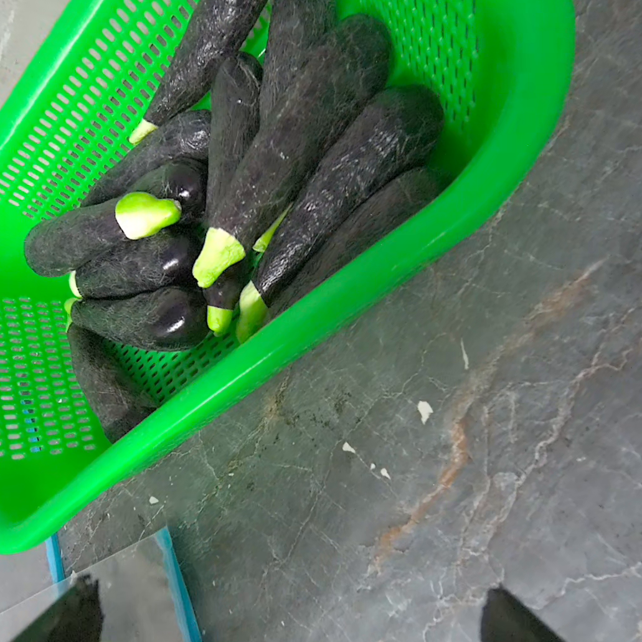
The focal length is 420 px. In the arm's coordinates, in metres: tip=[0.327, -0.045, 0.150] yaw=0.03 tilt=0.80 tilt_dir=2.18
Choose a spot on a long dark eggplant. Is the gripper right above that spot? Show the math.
Long dark eggplant: at (343, 75)
Spot straight below the gripper: (432, 520)
Offset right in the picture ≈ -0.021 m
Offset up in the picture ≈ 0.210 m
Picture right, in the arm's axes = (cos(yaw), sin(yaw)) = (cos(0.03), sin(0.03)) = (1.000, 0.030)
Picture up, in the arm's axes = (-sin(yaw), cos(yaw)) = (-0.030, 1.000)
Move = offset right · picture right + offset up · picture up = -0.021 · (1.000, 0.030) + 0.210 · (-0.030, 1.000) = (-0.027, 0.209) m
Goal = tip + move = (0.327, -0.045) + (-0.027, 0.209) = (0.300, 0.164) m
Distance to move = √((-0.027)² + 0.209²) = 0.211 m
Lined up (within 0.02 m)? 0.211 ≥ 0.02, so no
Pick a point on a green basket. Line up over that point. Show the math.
Green basket: at (484, 46)
Spot straight below the gripper: (432, 520)
Offset right in the picture ≈ 0.045 m
Offset up in the picture ≈ 0.167 m
Picture right, in the arm's axes = (cos(yaw), sin(yaw)) = (cos(0.03), sin(0.03)) = (1.000, 0.030)
Picture up, in the arm's axes = (-sin(yaw), cos(yaw)) = (-0.030, 1.000)
Move = offset right · picture right + offset up · picture up = 0.045 · (1.000, 0.030) + 0.167 · (-0.030, 1.000) = (0.040, 0.168) m
Goal = tip + move = (0.327, -0.045) + (0.040, 0.168) = (0.367, 0.123) m
Distance to move = √(0.040² + 0.168²) = 0.173 m
Lined up before moving (within 0.02 m)? 0.173 ≥ 0.02, so no
